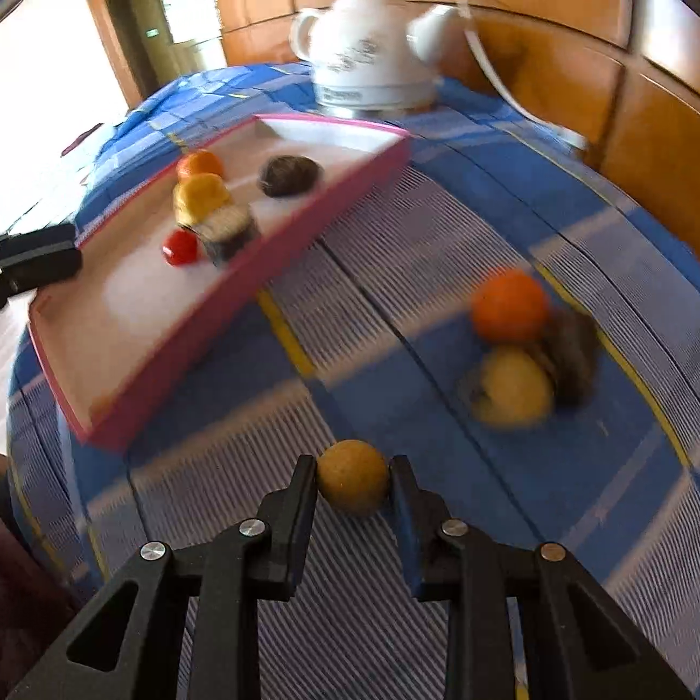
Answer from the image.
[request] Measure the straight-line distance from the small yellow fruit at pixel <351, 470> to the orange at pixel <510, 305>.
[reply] 9.8 cm
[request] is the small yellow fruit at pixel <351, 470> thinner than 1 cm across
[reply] No
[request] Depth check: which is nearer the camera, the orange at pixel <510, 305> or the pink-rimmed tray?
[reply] The orange
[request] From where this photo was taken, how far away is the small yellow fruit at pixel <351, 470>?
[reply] 10.5 cm
